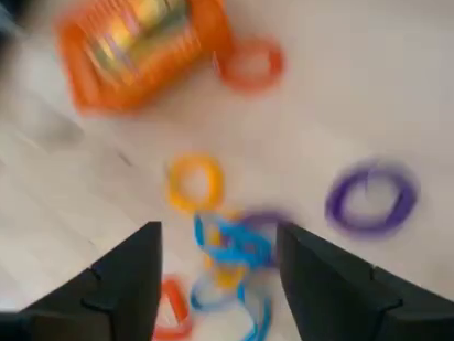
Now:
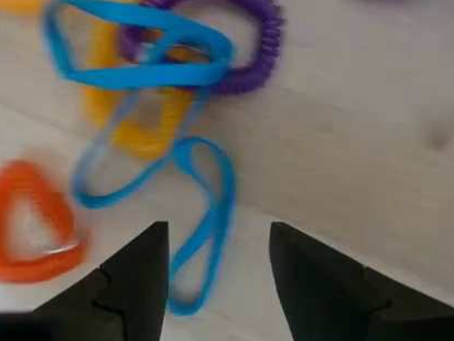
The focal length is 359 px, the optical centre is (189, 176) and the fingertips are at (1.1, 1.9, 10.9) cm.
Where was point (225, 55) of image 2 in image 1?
[267, 250]
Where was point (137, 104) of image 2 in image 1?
[226, 264]
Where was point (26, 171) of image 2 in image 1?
[171, 282]
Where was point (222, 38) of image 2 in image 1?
[266, 242]
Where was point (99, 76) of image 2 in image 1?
[212, 250]
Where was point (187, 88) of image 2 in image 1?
[248, 262]
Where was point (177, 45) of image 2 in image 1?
[246, 243]
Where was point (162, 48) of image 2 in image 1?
[239, 243]
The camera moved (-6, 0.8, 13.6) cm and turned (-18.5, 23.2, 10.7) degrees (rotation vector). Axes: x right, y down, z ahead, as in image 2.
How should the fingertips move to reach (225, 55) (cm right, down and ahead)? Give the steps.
Match in image 1: (267, 250)
Lens distortion: small
With the camera's turn undone = (267, 250) rotated by (18.5, -23.2, -10.7) degrees = (120, 130)
Parallax in x = 120 - 225 = -105 px
Pixels from centre = 120 - 189 = -69 px
Depth = (focal length · move right - pixels from centre · move ahead) / parallax = (359 · (-6) - (-69) · 13.6) / (-105) = (-2154 - (-938.4)) / (-105) = -1215.6 / (-105) = 11.6 cm
Right of the camera = (x - centre x) · depth / focal length = (225 - 189) · 11.6 / 359 = 1.2 cm
Down from the camera = (y - centre y) · depth / focal length = (55 - 176) · 11.6 / 359 = -3.9 cm
Offset = (right, down, depth) - fingertips = (1.2, -3.9, 11.6) - (1.1, 1.9, 10.9) = (0.1, -5.8, 0.7) cm
If I closed now, would that point be between the fingertips? no
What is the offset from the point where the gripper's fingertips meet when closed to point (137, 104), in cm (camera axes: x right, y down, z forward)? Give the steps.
Match in image 1: (226, 264)
Lens distortion: small
With the camera's turn undone = (226, 264) rotated by (18.5, -23.2, -10.7) degrees = (83, 152)
Parallax in x = 83 - 137 = -54 px
Pixels from centre = 83 - 189 = -106 px
Depth = (focal length · move right - pixels from centre · move ahead) / parallax = (359 · (-6) - (-106) · 13.6) / (-54) = (-2154 - (-1441.6)) / (-54) = -712.4 / (-54) = 13.2 cm
Right of the camera = (x - centre x) · depth / focal length = (137 - 189) · 13.2 / 359 = -1.9 cm
Down from the camera = (y - centre y) · depth / focal length = (104 - 176) · 13.2 / 359 = -2.6 cm
Offset = (right, down, depth) - fingertips = (-1.9, -2.6, 13.2) - (1.1, 1.9, 10.9) = (-3.0, -4.5, 2.3) cm
If I closed now, would that point be between the fingertips? no
